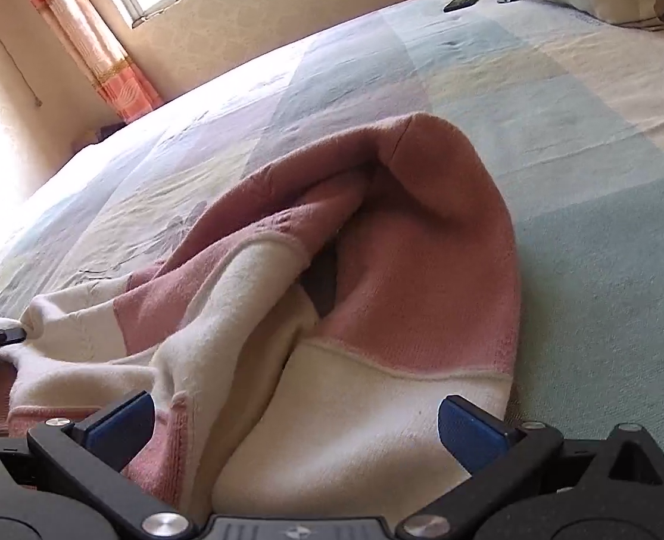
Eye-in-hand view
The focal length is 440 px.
<question>Range to the spot at pixel (81, 261)?
a. 58.0 cm
b. 88.4 cm
c. 38.0 cm
d. 24.9 cm</question>
<answer>a</answer>
<question>Which object lies further away from the lens, the spot at pixel (242, 96) or the spot at pixel (336, 305)?
a. the spot at pixel (242, 96)
b. the spot at pixel (336, 305)</question>
<answer>a</answer>
<question>How long would a straight line from the bedspread located at (641, 194) to the spot at pixel (657, 309) be?
a. 10.4 cm
b. 3.2 cm
c. 18.5 cm
d. 5.8 cm</question>
<answer>a</answer>
<question>Tell me how much more distant the spot at pixel (259, 59) is than the spot at pixel (657, 309).
a. 59.0 cm
b. 252.1 cm
c. 122.0 cm
d. 28.6 cm</question>
<answer>c</answer>
<question>Of the two, the spot at pixel (280, 61) and the spot at pixel (264, 372), which is closest to the camera?
a. the spot at pixel (264, 372)
b. the spot at pixel (280, 61)</question>
<answer>a</answer>
